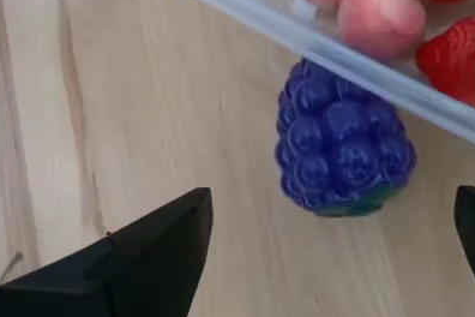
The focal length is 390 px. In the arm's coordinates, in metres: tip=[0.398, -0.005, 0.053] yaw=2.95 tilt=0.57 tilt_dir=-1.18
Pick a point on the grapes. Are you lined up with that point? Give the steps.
Grapes: at (341, 147)
Spot straight below the gripper: (343, 199)
Error right in the picture ≈ 0.000 m
Error up in the picture ≈ 0.016 m
Picture right, in the arm's axes = (cos(yaw), sin(yaw)) = (cos(2.95), sin(2.95)) = (-0.982, 0.190)
Picture up, in the arm's axes = (-sin(yaw), cos(yaw)) = (-0.190, -0.982)
Move = error right * picture right + error up * picture up = 0.000 * (-0.982, 0.190) + 0.016 * (-0.190, -0.982) = (-0.003, -0.016) m
Target = tip + move = (0.398, -0.005) + (-0.003, -0.016) = (0.395, -0.021) m
Length of the move = sqrt((-0.003)^2 + (-0.016)^2) = 0.016 m
Lined up (within 0.02 m)? 0.016 < 0.02, so yes
